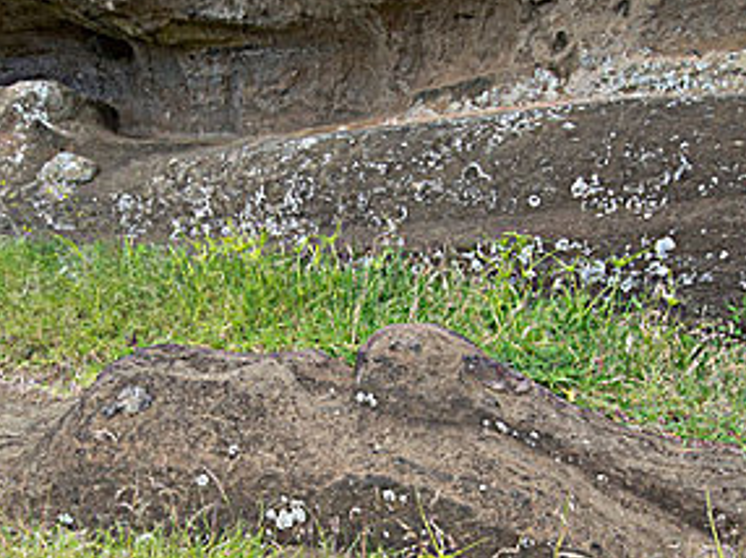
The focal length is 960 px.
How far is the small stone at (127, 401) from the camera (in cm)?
247.7
